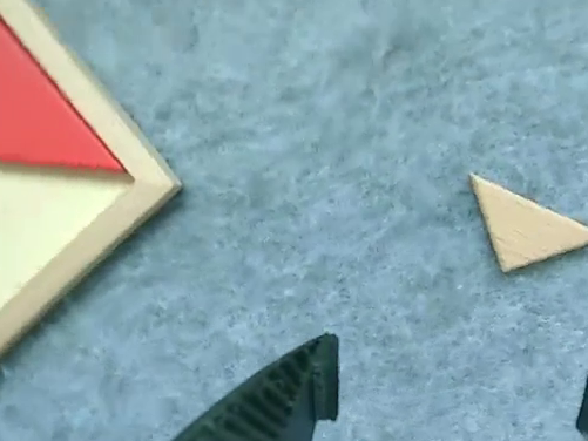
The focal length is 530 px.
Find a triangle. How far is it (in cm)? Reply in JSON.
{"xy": [527, 228], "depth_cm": 17.1}
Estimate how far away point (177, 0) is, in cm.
17.6
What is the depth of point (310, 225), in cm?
18.4
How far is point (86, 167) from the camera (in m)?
0.176
